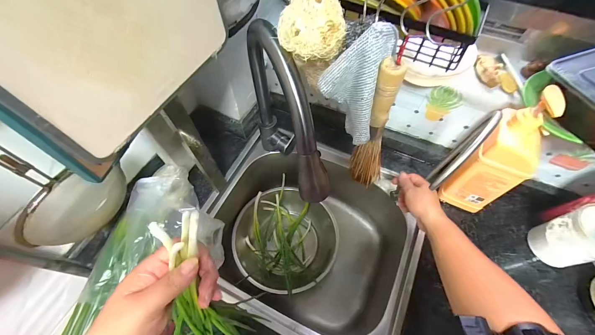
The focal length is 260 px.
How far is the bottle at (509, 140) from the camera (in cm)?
46.0
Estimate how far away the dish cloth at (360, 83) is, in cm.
31.2
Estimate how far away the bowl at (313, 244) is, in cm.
70.0
